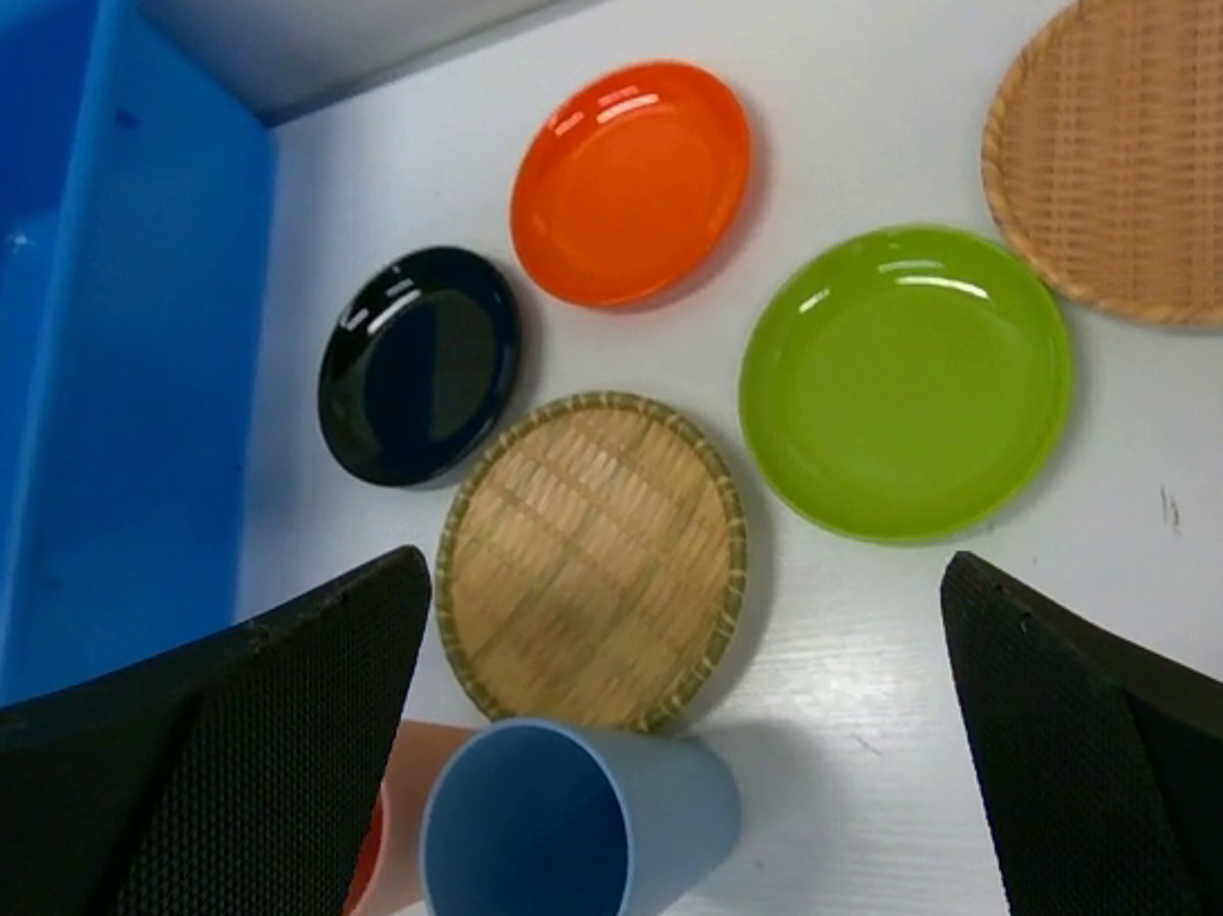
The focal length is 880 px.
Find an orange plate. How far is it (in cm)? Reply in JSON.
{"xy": [635, 175], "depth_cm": 49.9}
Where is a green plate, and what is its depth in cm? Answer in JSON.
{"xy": [908, 370], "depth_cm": 40.7}
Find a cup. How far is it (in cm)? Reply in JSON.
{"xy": [565, 832], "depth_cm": 37.0}
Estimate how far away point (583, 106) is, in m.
0.52
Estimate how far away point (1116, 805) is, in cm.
8.3
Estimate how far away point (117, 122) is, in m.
0.50
